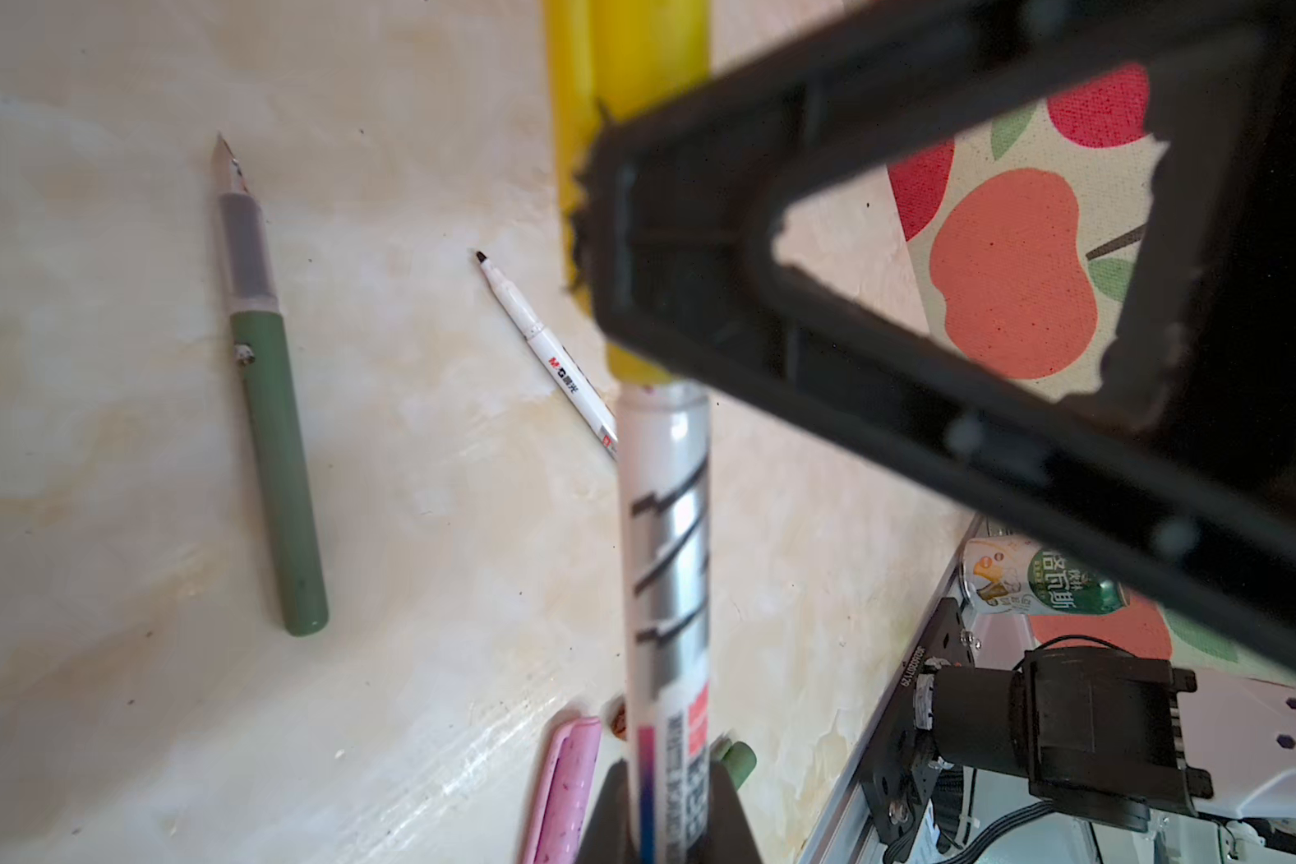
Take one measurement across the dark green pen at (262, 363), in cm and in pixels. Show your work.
True span ≈ 12.9 cm
Edges: (223, 139), (310, 633)
Apparent span = √((310 − 223)² + (633 − 139)²) = 502 px
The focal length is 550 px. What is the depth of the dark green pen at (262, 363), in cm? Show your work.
Distance from the camera = focal length × true span ÷ apparent span = 550 × 12.9 ÷ 502 = 14.1 cm
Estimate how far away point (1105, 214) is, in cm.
48.6
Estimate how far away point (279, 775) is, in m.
0.14
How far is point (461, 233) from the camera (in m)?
0.20
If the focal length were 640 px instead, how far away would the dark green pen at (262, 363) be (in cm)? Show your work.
Distance from the camera = focal length × true span ÷ apparent span = 640 × 12.9 ÷ 502 = 16.4 cm
